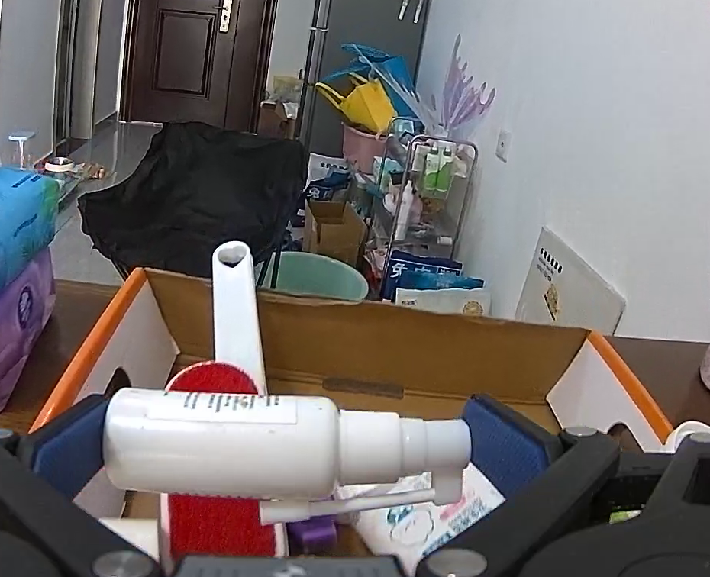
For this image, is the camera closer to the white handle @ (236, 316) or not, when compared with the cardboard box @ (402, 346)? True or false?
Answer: True.
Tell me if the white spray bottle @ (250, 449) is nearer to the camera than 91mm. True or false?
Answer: False.
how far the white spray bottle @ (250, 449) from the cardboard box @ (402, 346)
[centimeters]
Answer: Approximately 27.1cm.
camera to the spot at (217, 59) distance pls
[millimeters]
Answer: Estimated at 4131mm.
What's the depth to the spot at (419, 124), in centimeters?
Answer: Maybe 216.0cm.
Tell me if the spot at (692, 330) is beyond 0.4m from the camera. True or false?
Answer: True.
